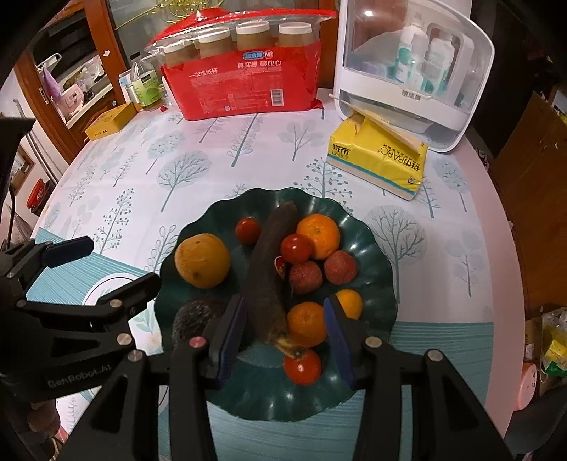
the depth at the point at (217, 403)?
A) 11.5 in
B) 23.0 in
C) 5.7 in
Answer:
C) 5.7 in
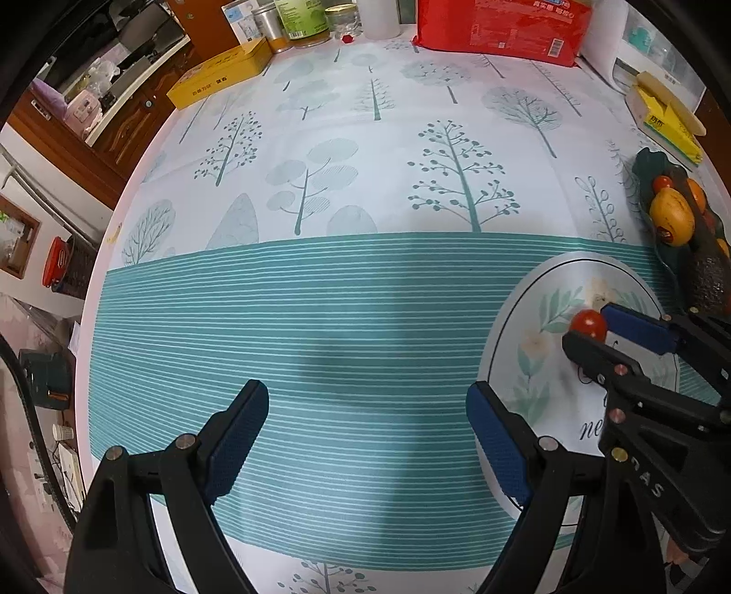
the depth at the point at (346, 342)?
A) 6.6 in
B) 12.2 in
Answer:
A) 6.6 in
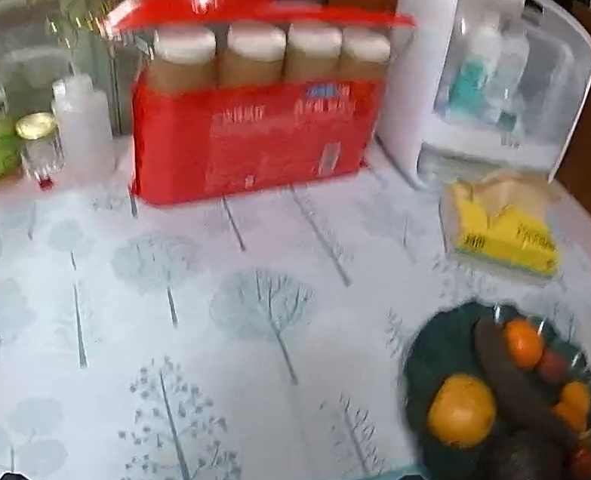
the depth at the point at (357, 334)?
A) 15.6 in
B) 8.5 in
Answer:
A) 15.6 in
